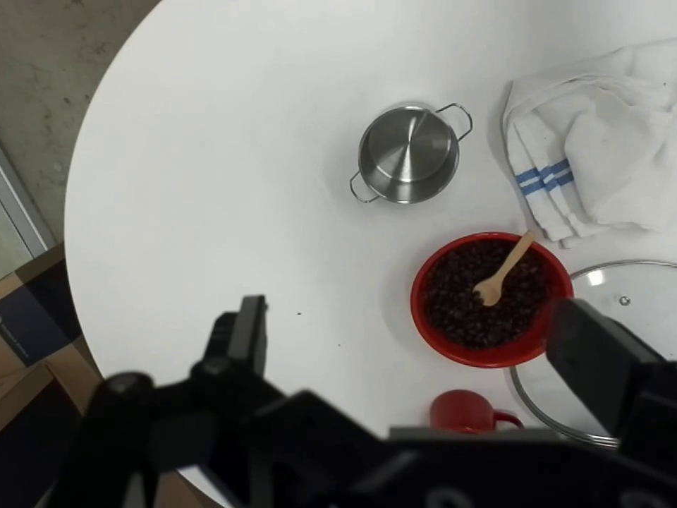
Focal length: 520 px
In this picture, how far from the camera is the small silver pot at (x=409, y=151), in metres? Number only. -> 0.530
Give me the range from the camera to the round white table at (x=194, y=197). Measure in metres. Number only. -> 0.639
Would you say point (x=218, y=55) or point (x=133, y=288) is farther from the camera? -> point (x=133, y=288)
